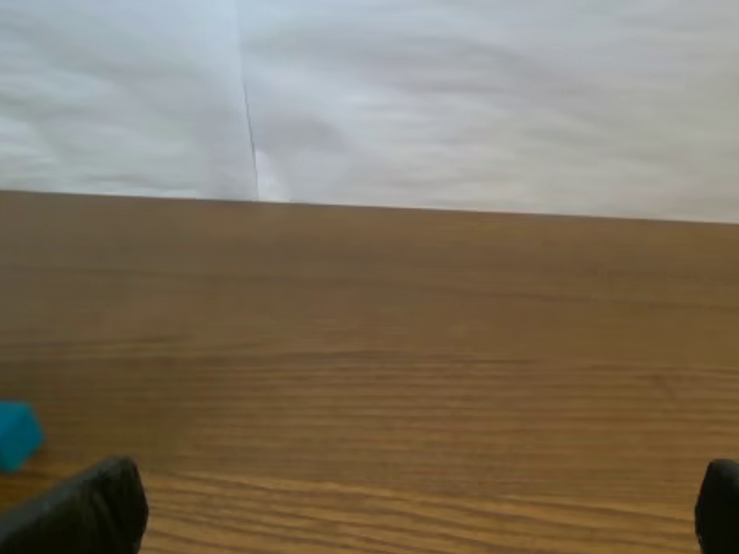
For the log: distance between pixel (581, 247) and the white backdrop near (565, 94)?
Pixel (581, 247) and the white backdrop near (565, 94) are 5.9 inches apart.
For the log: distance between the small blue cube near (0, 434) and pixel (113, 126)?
The small blue cube near (0, 434) and pixel (113, 126) are 16.5 inches apart.
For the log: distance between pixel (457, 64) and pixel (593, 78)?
Pixel (457, 64) and pixel (593, 78) are 5.1 inches apart.
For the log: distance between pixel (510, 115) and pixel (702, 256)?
Pixel (510, 115) and pixel (702, 256) are 9.1 inches apart.
